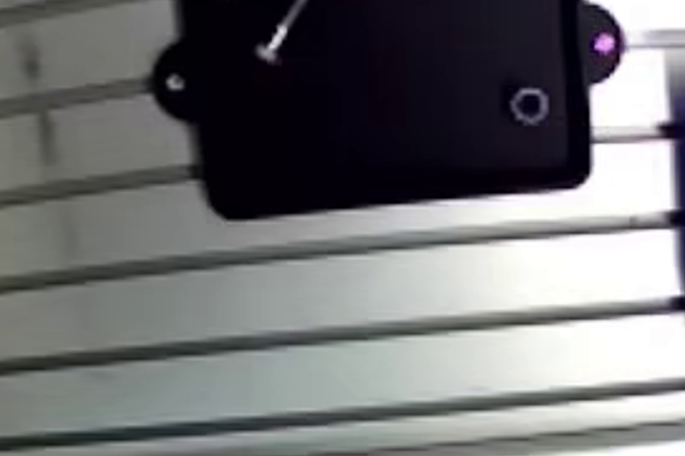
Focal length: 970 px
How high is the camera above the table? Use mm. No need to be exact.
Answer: 506
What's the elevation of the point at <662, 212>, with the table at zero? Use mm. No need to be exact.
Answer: 0
